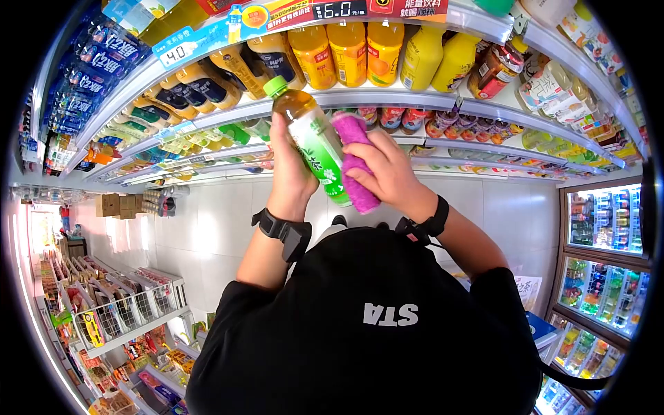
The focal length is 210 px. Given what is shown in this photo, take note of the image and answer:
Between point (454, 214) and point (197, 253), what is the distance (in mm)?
1912

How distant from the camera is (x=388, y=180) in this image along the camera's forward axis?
0.276 m

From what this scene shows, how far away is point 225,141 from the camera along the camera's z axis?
26.67 inches

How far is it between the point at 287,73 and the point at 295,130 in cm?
18.3

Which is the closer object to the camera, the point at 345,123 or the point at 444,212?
the point at 345,123

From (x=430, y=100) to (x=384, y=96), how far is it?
0.117 metres

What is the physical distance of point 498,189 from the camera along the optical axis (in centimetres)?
117.8

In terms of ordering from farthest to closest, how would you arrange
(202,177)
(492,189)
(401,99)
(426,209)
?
(202,177) → (492,189) → (401,99) → (426,209)

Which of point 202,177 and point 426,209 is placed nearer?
point 426,209

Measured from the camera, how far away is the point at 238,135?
25.16 inches

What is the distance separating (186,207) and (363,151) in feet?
6.026

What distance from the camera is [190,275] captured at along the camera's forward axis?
1630mm

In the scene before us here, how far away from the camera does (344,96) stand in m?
0.423

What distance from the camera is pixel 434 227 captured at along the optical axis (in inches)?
12.22

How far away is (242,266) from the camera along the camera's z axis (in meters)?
0.349

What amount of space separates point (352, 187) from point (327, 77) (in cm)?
24.2

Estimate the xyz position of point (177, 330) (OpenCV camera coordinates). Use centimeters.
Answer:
(-143.1, 111.2, 131.9)

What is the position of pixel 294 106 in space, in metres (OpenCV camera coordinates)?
(-0.049, -0.131, 0.247)

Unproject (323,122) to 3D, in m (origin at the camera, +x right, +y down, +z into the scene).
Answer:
(-0.013, -0.114, 0.261)

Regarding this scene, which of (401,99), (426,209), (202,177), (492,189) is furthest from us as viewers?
(202,177)

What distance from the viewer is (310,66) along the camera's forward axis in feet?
1.029

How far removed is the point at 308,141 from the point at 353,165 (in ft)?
0.215
